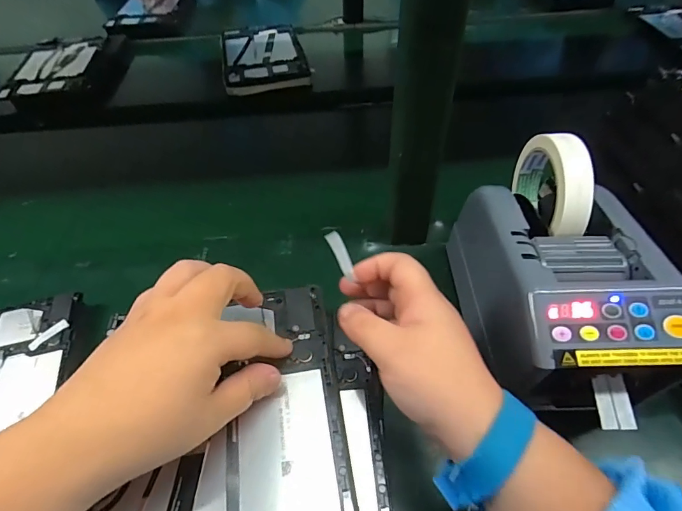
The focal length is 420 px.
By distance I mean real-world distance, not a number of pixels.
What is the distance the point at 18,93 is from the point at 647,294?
3.200ft

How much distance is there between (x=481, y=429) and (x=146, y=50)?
1046 mm

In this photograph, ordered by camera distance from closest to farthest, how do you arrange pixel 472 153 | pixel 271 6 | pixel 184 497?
1. pixel 184 497
2. pixel 472 153
3. pixel 271 6

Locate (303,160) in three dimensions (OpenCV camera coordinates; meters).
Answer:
(-0.087, -0.221, 0.973)

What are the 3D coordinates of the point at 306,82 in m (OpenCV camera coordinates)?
(-0.064, -0.321, 0.773)

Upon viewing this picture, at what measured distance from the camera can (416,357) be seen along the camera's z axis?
0.212 m

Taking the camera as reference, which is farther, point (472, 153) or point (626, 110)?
point (472, 153)

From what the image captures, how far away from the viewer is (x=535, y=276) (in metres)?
0.278

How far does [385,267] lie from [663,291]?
0.178 m

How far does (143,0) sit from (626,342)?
1.252 metres

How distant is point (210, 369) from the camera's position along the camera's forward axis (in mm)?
210

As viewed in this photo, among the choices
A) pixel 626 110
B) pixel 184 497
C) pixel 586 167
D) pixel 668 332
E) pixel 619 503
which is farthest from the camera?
pixel 626 110

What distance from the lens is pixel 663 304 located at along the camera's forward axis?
10.26 inches

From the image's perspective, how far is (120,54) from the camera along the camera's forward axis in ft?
2.930

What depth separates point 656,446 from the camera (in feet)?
1.093

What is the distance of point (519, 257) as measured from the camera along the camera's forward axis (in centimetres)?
28.9

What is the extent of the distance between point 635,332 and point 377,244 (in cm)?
26.6

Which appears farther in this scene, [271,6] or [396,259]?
[271,6]

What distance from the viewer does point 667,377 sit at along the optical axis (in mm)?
274

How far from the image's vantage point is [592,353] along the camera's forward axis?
252mm

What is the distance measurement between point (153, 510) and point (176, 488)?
0.015 m

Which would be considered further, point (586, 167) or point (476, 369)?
point (586, 167)

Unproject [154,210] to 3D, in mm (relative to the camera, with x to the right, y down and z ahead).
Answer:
(-248, -60, 555)
